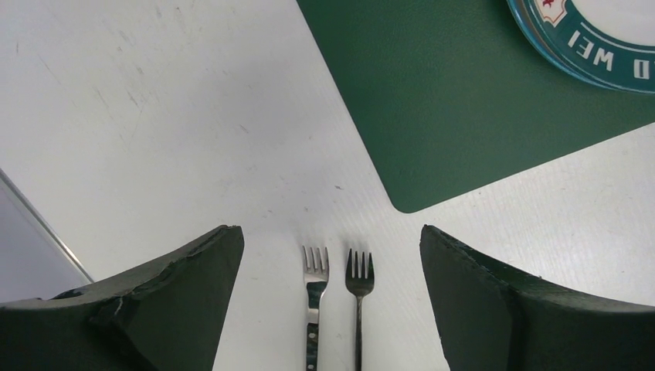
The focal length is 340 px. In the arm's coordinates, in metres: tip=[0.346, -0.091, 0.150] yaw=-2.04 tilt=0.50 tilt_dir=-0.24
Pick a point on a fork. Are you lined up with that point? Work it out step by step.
Fork: pixel (317, 266)
Going straight down, the gripper lands at: (350, 148)
Offset right in the picture: about -0.029 m
Offset up in the picture: about -0.116 m
Picture right, in the arm's axes = (cos(yaw), sin(yaw)) = (cos(-2.04), sin(-2.04)) = (-0.452, -0.892)
Picture up, in the arm's axes = (-sin(yaw), cos(yaw)) = (0.892, -0.452)
Move = offset right * picture right + offset up * picture up = -0.029 * (-0.452, -0.892) + (-0.116) * (0.892, -0.452) = (-0.090, 0.078) m
New position = tip + move = (0.346, -0.091) + (-0.090, 0.078) = (0.256, -0.013) m
Length of the move = sqrt((-0.090)^2 + 0.078^2) = 0.119 m
Lined up (within 0.02 m)? 0.119 >= 0.02, so no
